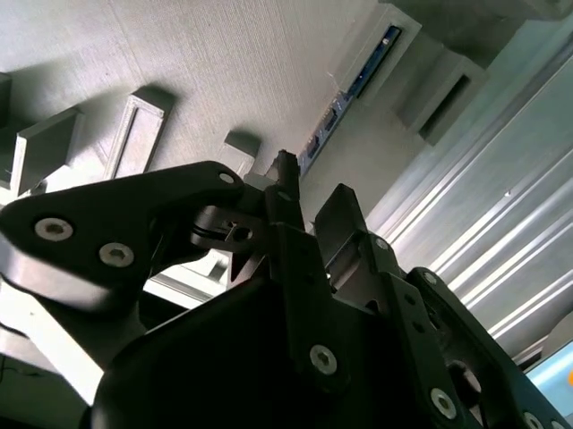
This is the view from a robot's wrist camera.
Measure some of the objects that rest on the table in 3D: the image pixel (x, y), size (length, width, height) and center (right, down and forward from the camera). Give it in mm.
- gray plastic slot holder: [368, 30], [34, 18, 27], [34, -69, 147] mm
- gray rectangular block: [453, 80], [34, 17, 28], [66, -54, 157] mm

